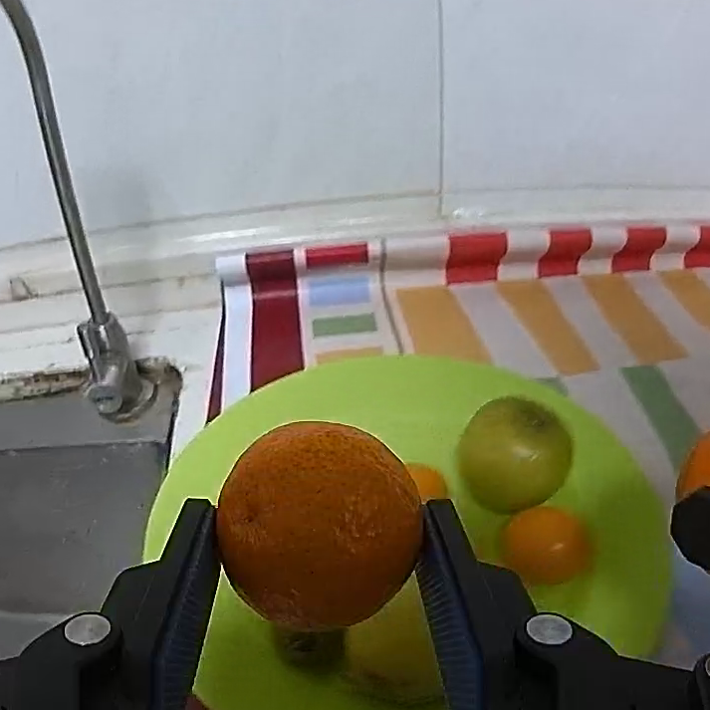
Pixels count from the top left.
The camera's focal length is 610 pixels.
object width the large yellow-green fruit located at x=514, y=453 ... 49 millimeters
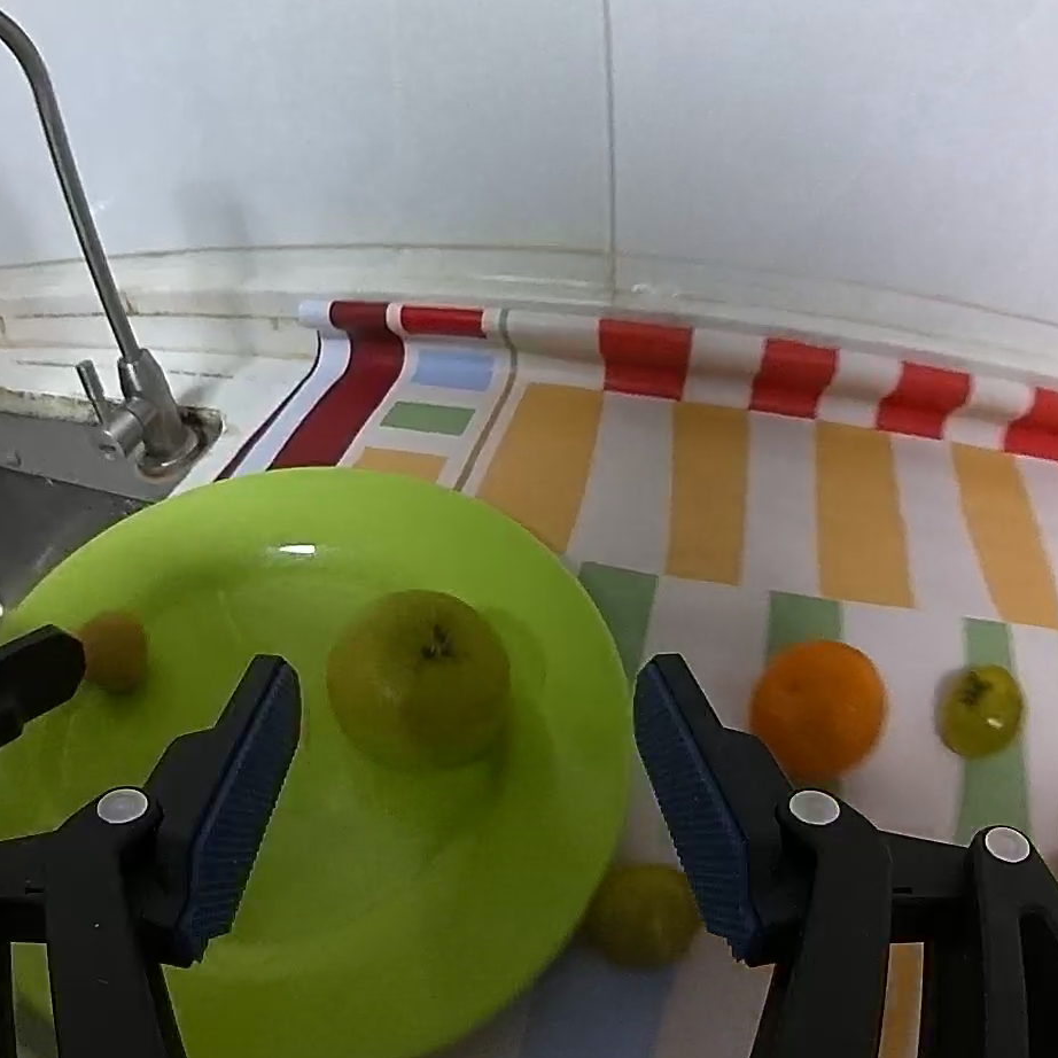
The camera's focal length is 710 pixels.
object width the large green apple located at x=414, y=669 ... 47 millimeters
